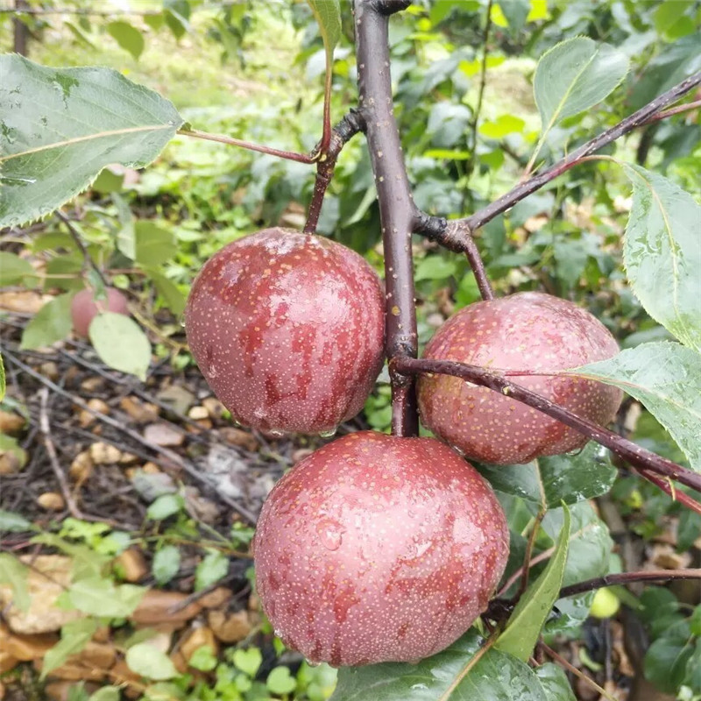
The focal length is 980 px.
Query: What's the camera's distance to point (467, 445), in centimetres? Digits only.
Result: 35.7
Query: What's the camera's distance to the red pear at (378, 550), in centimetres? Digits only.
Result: 32.1
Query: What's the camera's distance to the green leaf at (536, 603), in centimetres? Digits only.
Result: 34.3
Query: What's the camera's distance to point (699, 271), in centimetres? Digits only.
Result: 33.2
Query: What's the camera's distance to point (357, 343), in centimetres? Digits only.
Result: 35.9
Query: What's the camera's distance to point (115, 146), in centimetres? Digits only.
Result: 32.5
